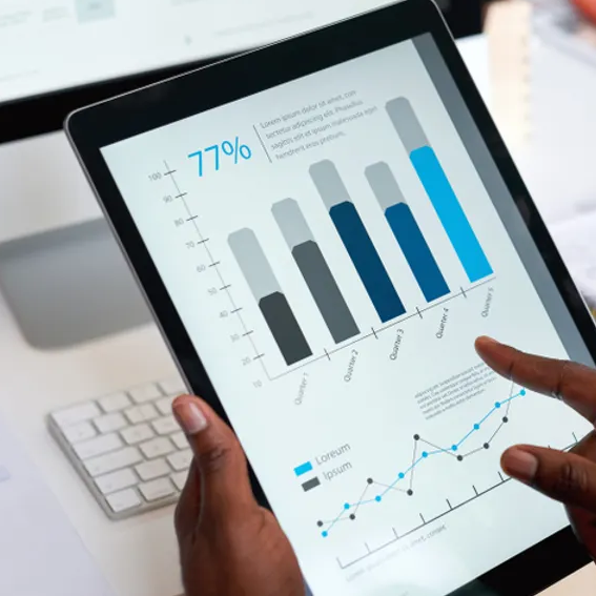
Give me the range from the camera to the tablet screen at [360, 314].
~40.6in
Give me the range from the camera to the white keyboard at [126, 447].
~43.0in
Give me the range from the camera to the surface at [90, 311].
~47.2in
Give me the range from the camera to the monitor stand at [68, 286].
~48.0in
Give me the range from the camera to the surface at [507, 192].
~42.0in
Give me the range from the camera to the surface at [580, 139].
~55.9in
